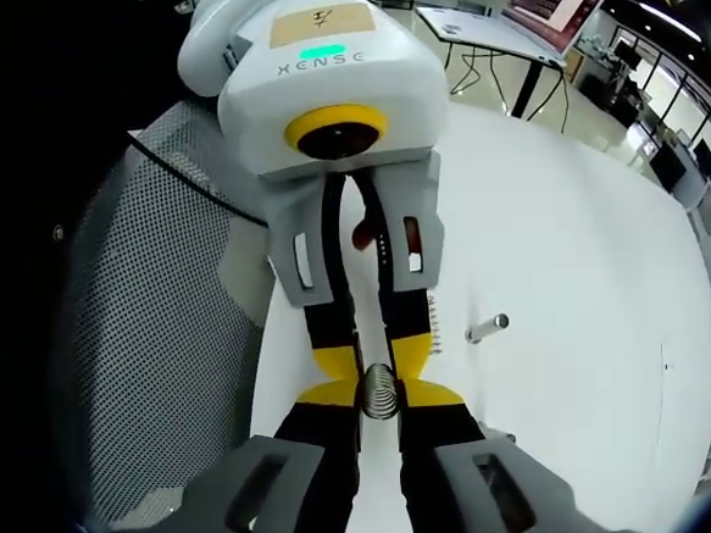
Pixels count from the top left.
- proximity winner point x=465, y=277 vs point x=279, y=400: point x=279, y=400
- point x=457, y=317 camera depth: 221 millimeters
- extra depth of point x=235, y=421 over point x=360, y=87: 163 millimeters
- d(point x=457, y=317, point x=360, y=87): 216 millimeters
